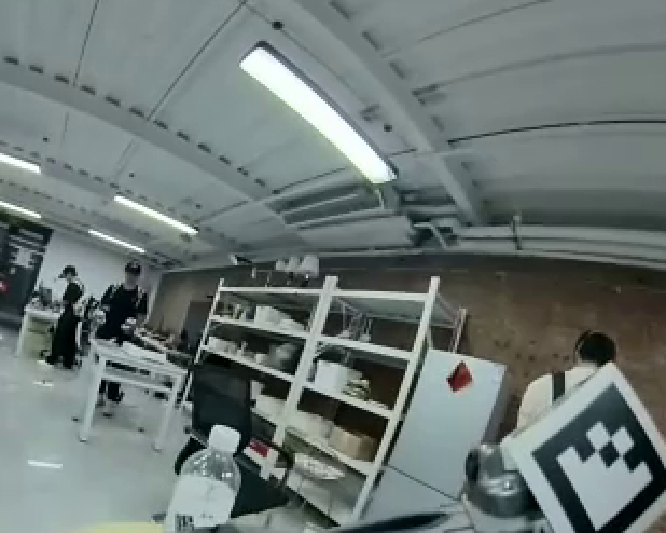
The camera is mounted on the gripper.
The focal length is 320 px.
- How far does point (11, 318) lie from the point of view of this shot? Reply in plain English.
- From the viewpoint of this photo, point (11, 318) is 3.61 m away.
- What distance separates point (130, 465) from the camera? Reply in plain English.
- The camera sees point (130, 465) at a depth of 1.77 m.
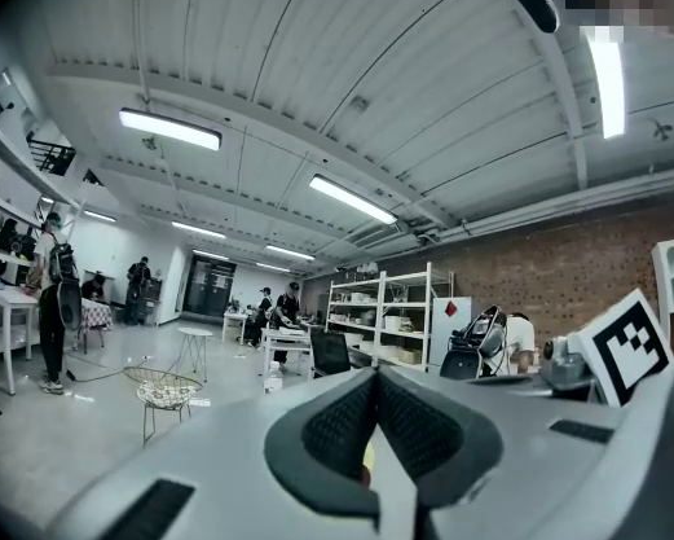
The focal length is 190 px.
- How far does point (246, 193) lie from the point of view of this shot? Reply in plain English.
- From the viewpoint of this photo, point (246, 193) is 3.20 m away.
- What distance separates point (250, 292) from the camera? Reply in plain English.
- The camera sees point (250, 292) at a depth of 5.81 m.
